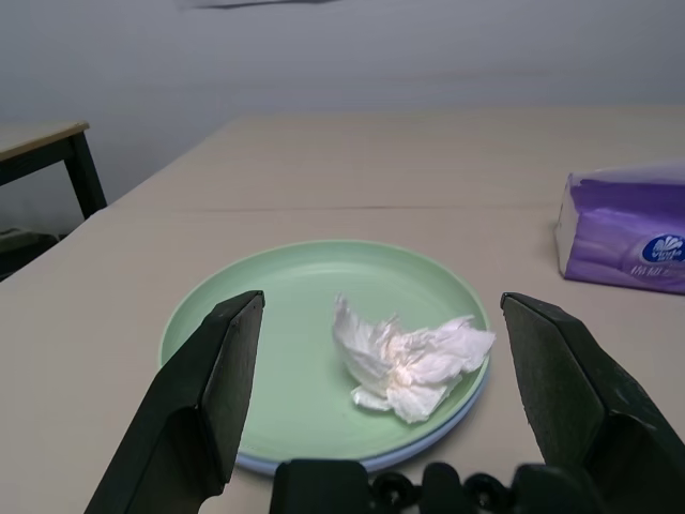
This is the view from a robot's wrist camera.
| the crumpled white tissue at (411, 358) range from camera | 8.2 inches |
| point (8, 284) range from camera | 14.5 inches |
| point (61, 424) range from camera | 9.0 inches |
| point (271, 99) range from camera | 51.9 inches |
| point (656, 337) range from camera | 10.3 inches |
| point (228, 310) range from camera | 4.0 inches |
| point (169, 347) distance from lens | 9.4 inches |
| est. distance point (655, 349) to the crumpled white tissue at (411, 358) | 6.4 inches |
